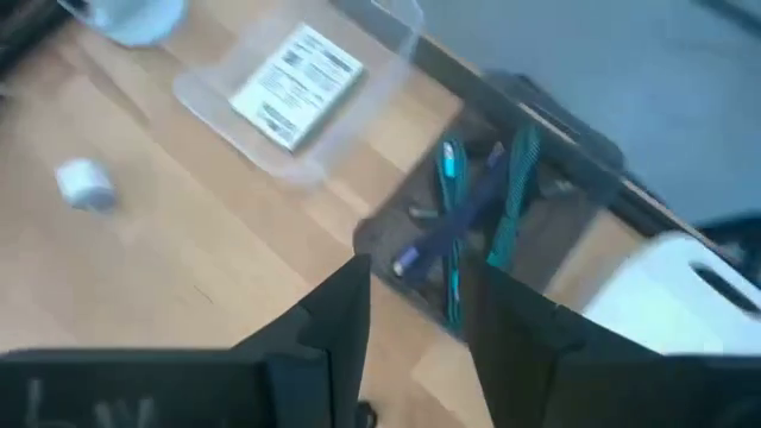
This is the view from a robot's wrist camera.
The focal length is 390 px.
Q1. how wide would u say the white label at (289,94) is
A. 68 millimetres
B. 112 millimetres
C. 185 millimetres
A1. B

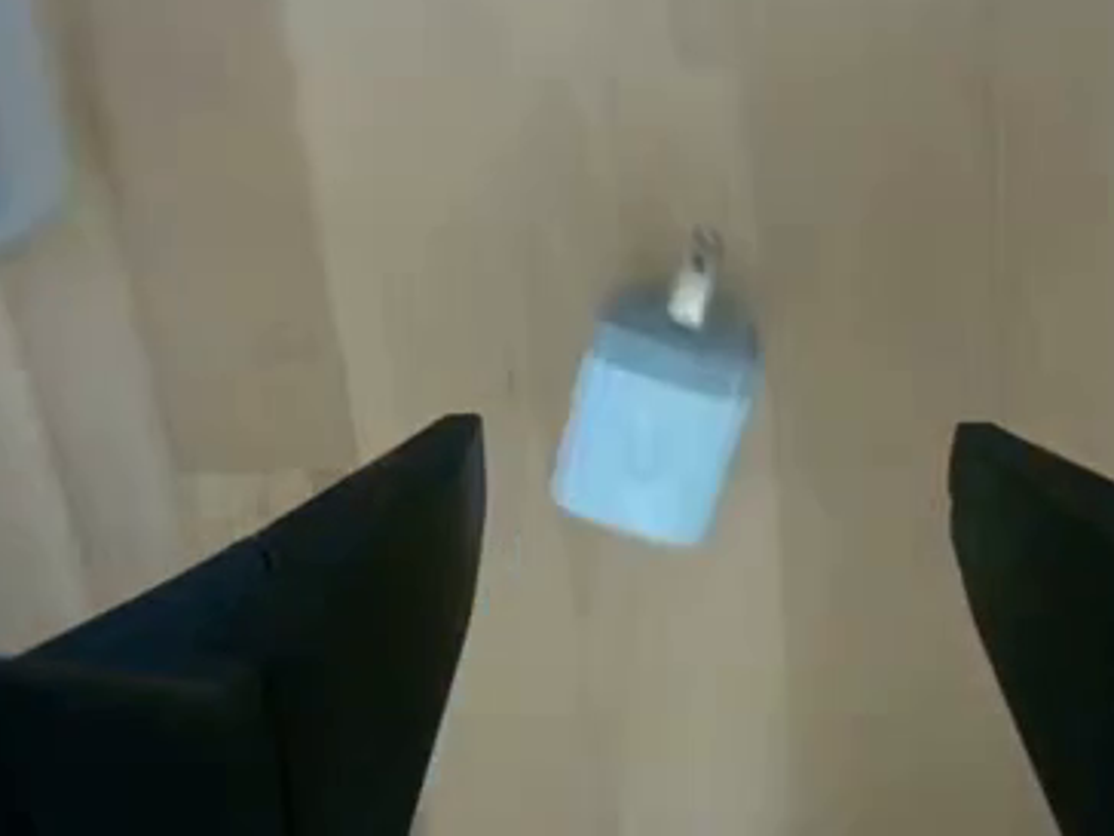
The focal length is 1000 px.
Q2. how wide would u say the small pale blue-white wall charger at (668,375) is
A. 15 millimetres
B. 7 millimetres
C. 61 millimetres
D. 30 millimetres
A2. D

